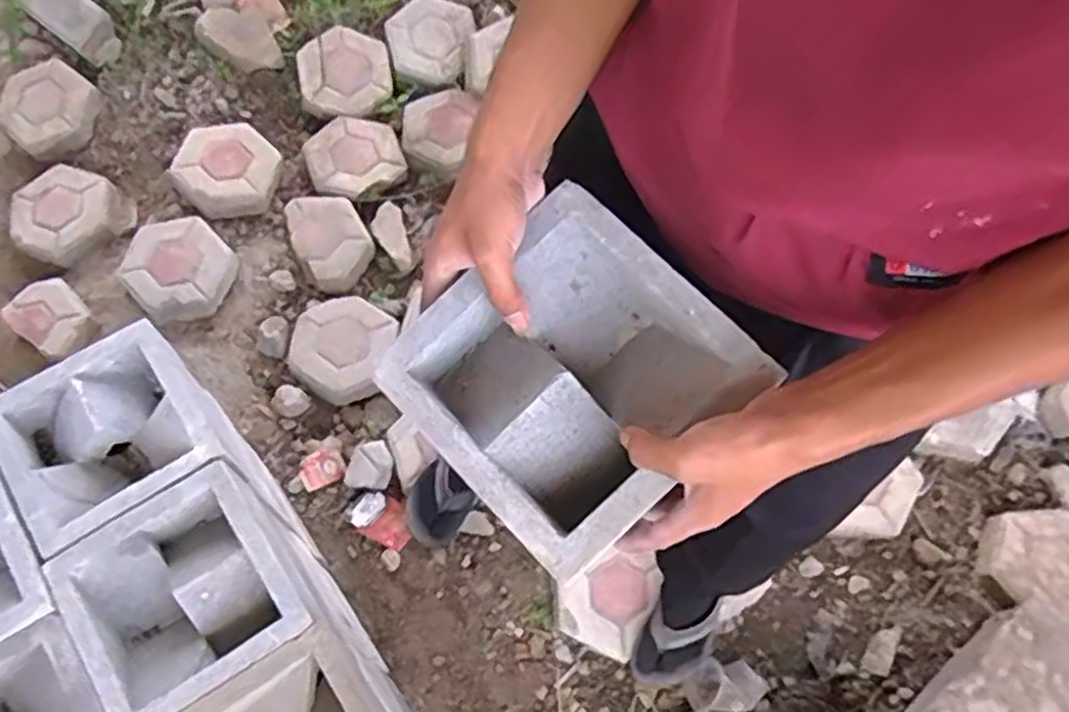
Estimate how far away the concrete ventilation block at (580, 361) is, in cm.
54.9
